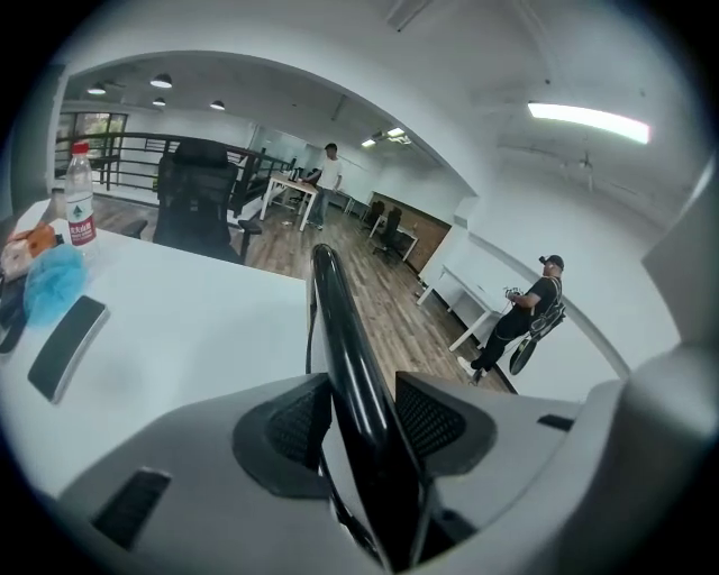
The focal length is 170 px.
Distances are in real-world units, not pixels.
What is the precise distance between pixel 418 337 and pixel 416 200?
13.587 feet

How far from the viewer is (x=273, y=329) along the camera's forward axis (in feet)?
0.968

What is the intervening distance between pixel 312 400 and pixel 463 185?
381.7cm

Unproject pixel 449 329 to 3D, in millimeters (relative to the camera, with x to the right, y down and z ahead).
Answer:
(1406, 645, 2537)

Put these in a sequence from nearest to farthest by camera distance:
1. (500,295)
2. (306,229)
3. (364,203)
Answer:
1. (500,295)
2. (306,229)
3. (364,203)

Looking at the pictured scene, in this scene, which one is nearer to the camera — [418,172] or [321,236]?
[321,236]

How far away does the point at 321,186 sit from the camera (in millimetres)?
3173

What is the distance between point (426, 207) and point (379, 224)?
66.52 inches

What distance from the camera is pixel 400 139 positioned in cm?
349.1

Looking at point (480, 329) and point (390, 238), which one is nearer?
point (480, 329)

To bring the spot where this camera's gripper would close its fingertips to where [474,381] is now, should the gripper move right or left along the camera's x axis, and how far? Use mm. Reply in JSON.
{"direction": "right", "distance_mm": 1370}

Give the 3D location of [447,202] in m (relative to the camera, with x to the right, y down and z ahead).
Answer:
(2.014, -2.076, 3.539)

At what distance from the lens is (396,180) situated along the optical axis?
543.9cm

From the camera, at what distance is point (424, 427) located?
68 millimetres

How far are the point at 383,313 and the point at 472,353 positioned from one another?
1.595 metres

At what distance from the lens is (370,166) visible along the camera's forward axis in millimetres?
5428

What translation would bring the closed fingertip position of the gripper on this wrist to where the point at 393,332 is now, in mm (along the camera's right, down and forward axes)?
(327, 416, 1685)

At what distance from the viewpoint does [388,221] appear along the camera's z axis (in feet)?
12.138

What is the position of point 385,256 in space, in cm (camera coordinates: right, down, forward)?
(56.6, -81.7, 410.5)

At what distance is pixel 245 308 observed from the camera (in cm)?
29.7

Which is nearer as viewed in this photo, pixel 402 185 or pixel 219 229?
pixel 219 229

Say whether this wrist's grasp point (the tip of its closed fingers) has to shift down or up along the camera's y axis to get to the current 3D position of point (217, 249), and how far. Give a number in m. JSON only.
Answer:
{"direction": "up", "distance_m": 0.307}

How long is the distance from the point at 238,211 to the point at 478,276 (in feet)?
13.283

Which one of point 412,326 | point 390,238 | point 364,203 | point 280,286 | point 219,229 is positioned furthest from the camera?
point 364,203

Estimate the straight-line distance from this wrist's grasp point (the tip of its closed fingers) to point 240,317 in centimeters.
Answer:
29.0

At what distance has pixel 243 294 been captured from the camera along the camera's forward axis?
1.045 ft

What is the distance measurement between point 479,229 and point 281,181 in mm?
3569
